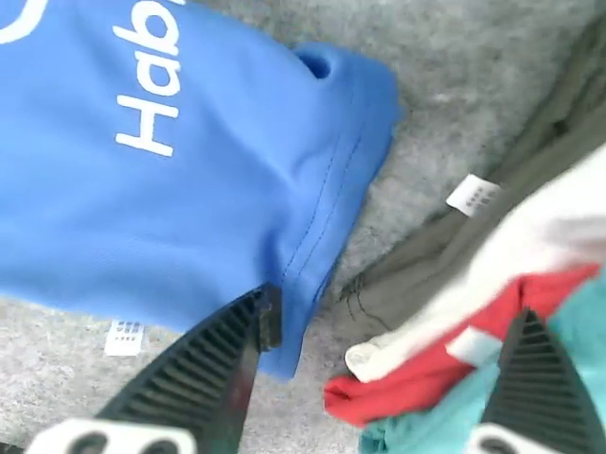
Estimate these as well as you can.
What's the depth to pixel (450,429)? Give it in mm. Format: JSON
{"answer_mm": 141}
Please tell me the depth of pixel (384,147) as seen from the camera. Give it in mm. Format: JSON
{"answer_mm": 144}
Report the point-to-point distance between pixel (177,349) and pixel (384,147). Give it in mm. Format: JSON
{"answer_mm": 91}
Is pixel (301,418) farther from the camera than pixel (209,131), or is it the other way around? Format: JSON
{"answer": "pixel (301,418)"}
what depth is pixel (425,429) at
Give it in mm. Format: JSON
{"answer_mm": 154}
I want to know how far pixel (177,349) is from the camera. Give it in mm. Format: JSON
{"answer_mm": 97}
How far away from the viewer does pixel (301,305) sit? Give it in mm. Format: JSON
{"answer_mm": 183}
